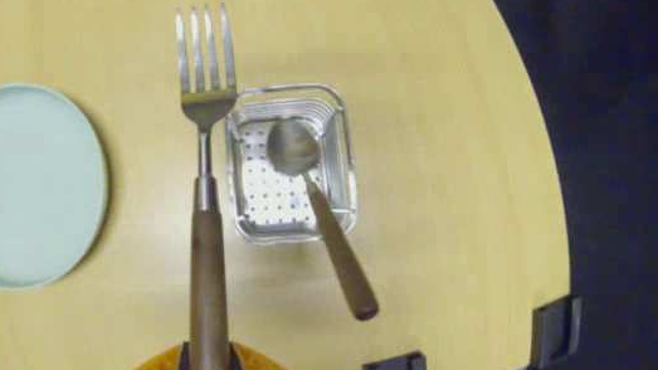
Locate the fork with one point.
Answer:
(205, 127)

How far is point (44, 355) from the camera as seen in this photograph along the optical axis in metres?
0.273

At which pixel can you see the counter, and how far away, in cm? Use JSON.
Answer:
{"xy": [432, 87], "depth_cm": 36.9}

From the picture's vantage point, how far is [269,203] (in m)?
0.320

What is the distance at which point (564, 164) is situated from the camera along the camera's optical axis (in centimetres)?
41.3

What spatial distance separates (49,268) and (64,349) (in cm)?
9.0

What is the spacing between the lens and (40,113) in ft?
0.963

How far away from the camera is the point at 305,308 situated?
1.047 ft

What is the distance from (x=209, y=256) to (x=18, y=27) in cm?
40.4

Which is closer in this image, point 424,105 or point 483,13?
point 424,105

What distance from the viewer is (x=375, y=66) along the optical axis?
362 mm

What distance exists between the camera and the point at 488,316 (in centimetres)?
34.5

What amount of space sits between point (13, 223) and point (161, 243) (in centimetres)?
14.8

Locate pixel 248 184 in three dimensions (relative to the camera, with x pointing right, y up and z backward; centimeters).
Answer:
(-6.4, 0.1, -32.0)

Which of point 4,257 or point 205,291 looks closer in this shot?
point 205,291

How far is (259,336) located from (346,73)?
0.888 feet

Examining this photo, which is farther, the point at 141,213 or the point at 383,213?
the point at 383,213

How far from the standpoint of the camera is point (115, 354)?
286 mm

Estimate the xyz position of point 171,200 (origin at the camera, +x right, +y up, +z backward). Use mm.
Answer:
(-128, -16, -315)
